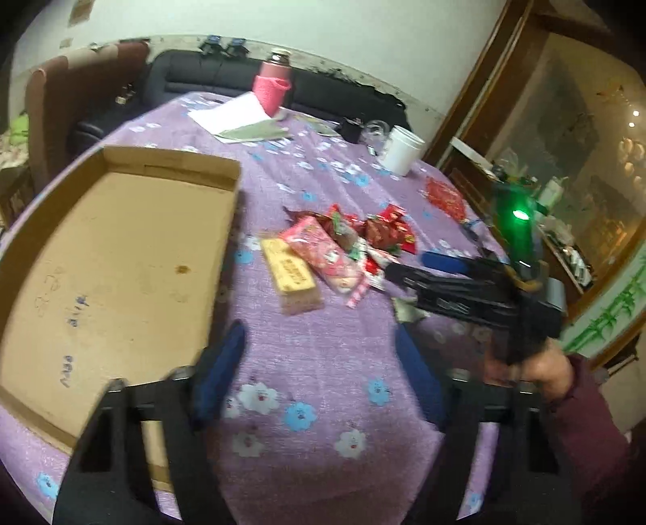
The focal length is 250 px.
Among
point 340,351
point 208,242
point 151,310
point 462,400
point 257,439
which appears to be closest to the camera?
point 462,400

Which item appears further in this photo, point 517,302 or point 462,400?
point 517,302

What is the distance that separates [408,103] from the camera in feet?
5.062

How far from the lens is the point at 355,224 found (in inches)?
12.55

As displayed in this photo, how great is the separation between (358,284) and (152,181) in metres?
0.274

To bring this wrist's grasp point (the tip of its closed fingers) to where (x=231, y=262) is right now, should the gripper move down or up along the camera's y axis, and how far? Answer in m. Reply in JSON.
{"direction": "up", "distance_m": 0.037}

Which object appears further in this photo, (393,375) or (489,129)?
(489,129)

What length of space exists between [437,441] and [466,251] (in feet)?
1.220

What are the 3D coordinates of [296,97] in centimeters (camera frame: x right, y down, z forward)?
(-14.2, -100.0, 125.5)

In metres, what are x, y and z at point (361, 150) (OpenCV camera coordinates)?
(0.110, -0.300, 0.600)

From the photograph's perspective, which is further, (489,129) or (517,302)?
(489,129)

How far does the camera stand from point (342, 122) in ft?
1.964

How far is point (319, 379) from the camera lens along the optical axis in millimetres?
173

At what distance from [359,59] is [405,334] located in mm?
1881

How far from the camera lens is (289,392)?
0.158 m

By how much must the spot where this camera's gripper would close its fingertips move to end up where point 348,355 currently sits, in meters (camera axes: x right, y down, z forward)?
(0.024, 0.041, 0.067)

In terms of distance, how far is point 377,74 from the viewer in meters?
1.370

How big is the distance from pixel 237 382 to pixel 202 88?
1590 millimetres

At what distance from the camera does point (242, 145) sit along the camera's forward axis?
14.88 inches

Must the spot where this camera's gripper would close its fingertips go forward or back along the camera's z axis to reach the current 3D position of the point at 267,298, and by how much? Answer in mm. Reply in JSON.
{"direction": "forward", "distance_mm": 76}

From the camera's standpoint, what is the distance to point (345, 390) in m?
0.174

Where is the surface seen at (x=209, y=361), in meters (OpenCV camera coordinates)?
(-0.042, 0.037, 0.083)

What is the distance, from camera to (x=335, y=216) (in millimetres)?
274

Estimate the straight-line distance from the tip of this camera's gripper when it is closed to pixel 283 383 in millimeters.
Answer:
64

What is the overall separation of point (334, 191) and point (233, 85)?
131.7 cm

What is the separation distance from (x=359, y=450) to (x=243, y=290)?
15.8cm

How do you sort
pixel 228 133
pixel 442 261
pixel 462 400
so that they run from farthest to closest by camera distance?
1. pixel 228 133
2. pixel 442 261
3. pixel 462 400
